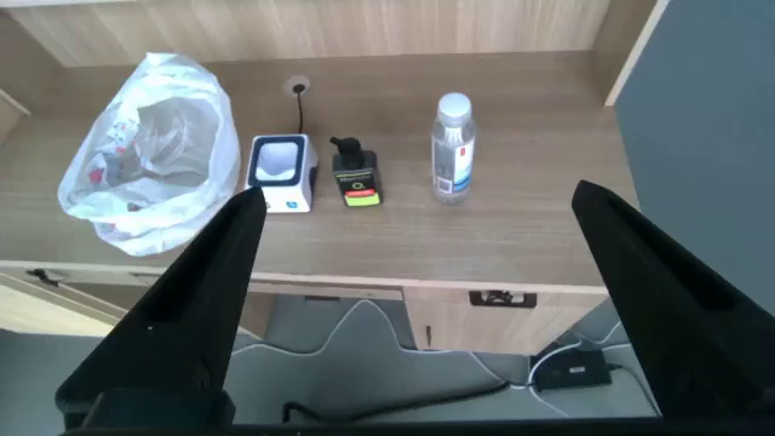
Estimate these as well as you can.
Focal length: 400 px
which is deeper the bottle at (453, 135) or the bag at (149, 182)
That would be the bag.
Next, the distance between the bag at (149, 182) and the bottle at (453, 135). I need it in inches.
They're about 19.2 in apart.
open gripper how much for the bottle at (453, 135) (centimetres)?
About 5.1 cm across.
